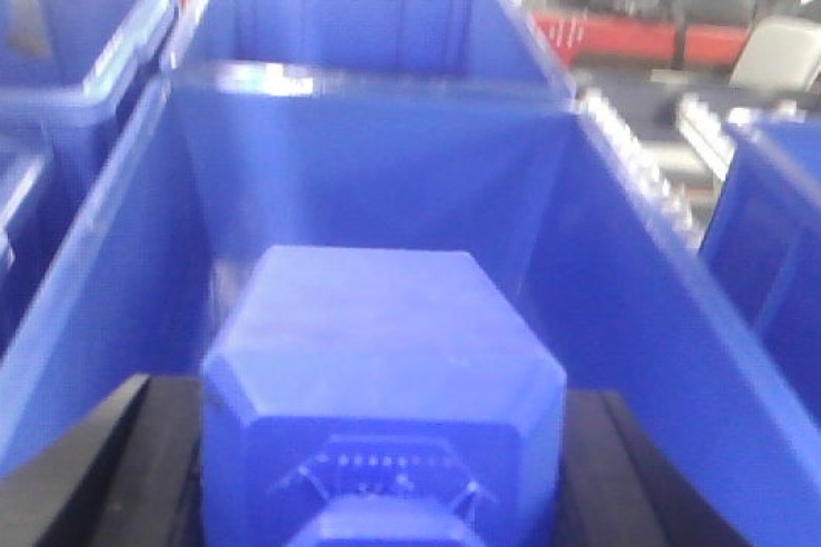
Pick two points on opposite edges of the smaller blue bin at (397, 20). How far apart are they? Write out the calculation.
Physical size ≈ 32.6 cm
Edges: (191, 7), (531, 29)
Size in pixels = sqrt((531 - 191)^2 + (29 - 7)^2) = 341 px
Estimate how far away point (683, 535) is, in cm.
7.9
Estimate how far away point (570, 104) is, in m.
0.607
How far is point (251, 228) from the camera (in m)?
0.649
